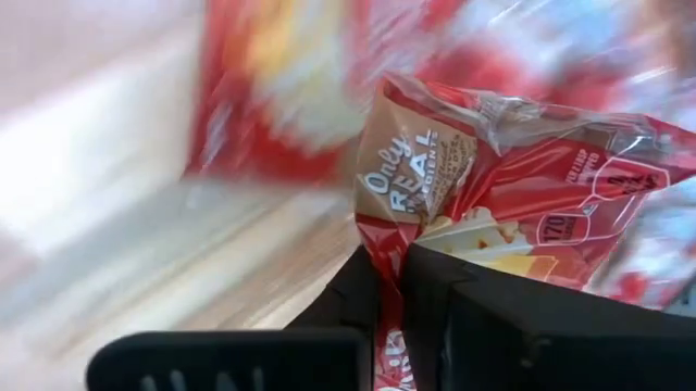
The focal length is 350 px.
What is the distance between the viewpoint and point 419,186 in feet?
0.32

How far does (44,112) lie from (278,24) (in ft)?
0.37

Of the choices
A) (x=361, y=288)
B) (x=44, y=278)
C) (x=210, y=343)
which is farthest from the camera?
(x=44, y=278)

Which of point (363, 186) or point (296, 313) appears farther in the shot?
point (296, 313)

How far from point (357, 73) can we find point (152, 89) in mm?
109

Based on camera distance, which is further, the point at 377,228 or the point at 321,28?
the point at 321,28

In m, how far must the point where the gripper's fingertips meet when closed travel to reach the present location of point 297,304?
0.14

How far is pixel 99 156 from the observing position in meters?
0.16

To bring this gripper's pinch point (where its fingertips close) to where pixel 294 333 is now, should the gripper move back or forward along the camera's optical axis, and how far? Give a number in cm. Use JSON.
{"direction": "back", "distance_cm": 7.4}

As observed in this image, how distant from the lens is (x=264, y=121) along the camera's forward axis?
192 mm

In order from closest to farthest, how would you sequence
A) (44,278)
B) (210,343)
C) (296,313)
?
(210,343), (44,278), (296,313)

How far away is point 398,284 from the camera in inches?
3.15

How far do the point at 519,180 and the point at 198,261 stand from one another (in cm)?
16.6

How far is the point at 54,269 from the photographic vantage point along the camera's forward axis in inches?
6.47

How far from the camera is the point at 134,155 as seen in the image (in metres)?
0.17

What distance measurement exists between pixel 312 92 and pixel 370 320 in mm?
161

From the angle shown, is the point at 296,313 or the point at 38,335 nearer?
the point at 38,335

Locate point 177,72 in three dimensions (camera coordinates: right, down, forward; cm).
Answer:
(-8.3, -6.1, 16.8)

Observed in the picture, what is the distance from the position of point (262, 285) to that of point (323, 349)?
19.1cm

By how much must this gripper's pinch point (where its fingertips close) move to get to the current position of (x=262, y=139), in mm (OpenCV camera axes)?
(-59, -52, 85)

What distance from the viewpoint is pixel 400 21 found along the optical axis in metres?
0.21

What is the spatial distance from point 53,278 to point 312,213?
13.2 cm

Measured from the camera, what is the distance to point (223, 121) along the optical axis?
0.18m

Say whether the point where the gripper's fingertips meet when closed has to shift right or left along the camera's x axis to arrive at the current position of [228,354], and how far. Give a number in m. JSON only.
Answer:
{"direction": "left", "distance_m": 0.023}

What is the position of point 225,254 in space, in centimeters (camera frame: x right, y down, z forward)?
(-7.2, 3.2, 20.1)

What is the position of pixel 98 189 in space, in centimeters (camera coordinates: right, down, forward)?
(-12.0, -0.4, 16.5)

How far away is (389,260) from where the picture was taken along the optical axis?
3.56 inches
